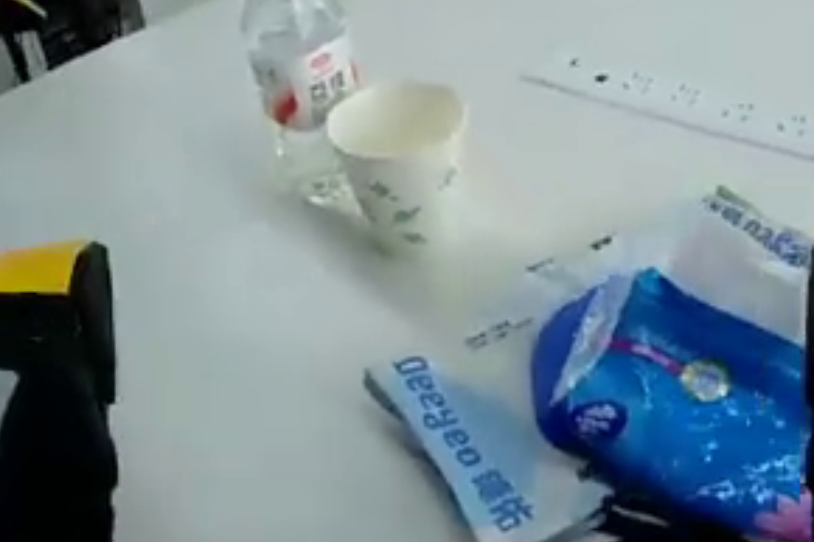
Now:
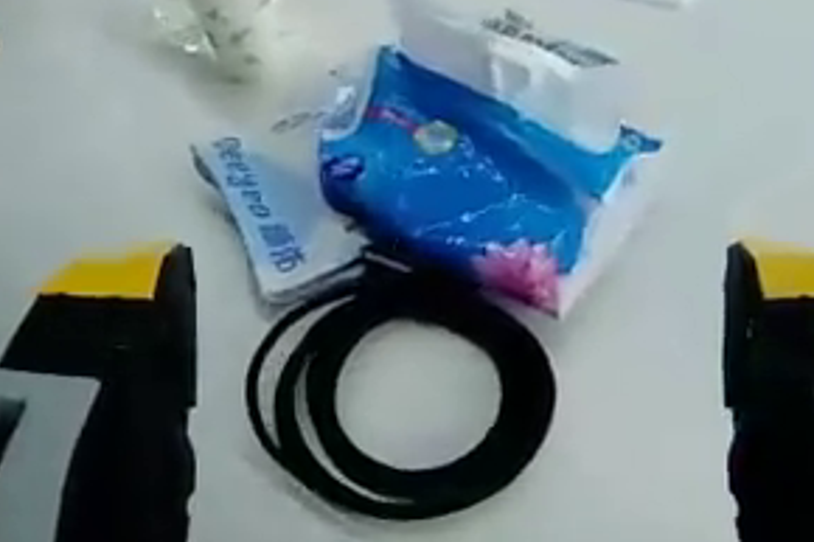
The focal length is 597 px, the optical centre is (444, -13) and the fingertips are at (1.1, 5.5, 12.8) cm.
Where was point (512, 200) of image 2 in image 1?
[799, 450]
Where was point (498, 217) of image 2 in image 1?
[783, 470]
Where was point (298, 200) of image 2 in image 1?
[513, 440]
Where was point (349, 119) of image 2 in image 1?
[592, 352]
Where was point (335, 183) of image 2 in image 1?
[582, 437]
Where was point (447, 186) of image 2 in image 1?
[727, 440]
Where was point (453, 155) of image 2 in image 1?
[729, 402]
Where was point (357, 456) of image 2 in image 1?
out of view
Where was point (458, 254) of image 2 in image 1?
[735, 508]
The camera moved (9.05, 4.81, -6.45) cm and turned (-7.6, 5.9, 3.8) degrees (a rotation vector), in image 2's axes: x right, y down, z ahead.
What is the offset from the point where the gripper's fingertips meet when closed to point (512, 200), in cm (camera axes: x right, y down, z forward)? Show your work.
Match in image 1: (799, 450)
Lens distortion: too large to triangulate
Depth: about 22.6 cm
Right of the camera: about 2.7 cm
Down from the camera: about 8.5 cm
Offset = (right, down, depth) - fingertips = (2.7, 8.5, 22.6) - (1.1, 5.5, 12.8) = (1.6, 3.0, 9.8) cm
If I closed now, would that point be between the fingertips? no
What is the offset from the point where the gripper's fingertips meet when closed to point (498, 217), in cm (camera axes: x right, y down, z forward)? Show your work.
Match in image 1: (783, 470)
Lens distortion: too large to triangulate
Depth: about 22.2 cm
Right of the camera: about 2.1 cm
Down from the camera: about 9.1 cm
Offset = (right, down, depth) - fingertips = (2.1, 9.1, 22.2) - (1.1, 5.5, 12.8) = (1.0, 3.6, 9.4) cm
If I closed now, would that point be between the fingertips? no
